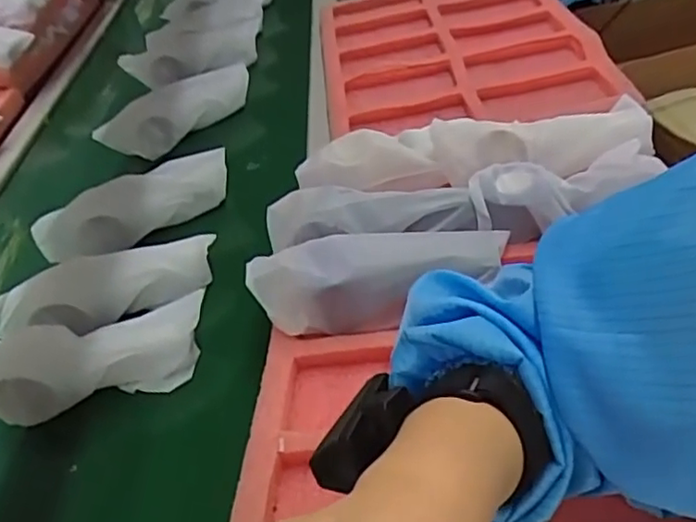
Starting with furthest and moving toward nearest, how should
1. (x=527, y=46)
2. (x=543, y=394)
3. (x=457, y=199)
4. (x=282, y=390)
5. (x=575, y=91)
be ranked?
(x=527, y=46), (x=575, y=91), (x=457, y=199), (x=282, y=390), (x=543, y=394)

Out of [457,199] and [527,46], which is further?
[527,46]

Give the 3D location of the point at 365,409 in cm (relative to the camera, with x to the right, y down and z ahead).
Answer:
(0.9, 7.6, 32.2)

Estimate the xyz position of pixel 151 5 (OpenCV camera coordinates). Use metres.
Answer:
(-0.568, -0.740, 1.849)

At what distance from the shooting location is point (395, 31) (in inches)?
35.17

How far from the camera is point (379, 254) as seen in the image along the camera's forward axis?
1.563ft

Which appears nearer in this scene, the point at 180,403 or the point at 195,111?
the point at 180,403

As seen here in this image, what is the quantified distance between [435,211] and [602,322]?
24.2 cm

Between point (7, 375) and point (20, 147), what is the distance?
503 millimetres

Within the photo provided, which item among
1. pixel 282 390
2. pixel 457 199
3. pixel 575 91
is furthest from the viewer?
pixel 575 91

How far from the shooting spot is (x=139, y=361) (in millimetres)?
502

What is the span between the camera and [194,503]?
578 mm

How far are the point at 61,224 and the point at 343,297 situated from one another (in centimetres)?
32.2

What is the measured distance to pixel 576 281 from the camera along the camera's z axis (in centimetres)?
30.4

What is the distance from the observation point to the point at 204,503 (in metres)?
0.58

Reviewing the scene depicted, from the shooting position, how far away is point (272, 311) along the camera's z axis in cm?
47.6

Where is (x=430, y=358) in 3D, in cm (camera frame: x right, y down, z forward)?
(4.5, 5.3, 34.3)

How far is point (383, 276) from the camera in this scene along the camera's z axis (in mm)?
468

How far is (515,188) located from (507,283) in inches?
5.46

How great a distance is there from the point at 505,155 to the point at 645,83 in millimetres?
754

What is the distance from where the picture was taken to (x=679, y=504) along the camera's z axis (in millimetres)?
283

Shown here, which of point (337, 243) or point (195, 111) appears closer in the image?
point (337, 243)

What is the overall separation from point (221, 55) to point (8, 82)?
12.16 inches
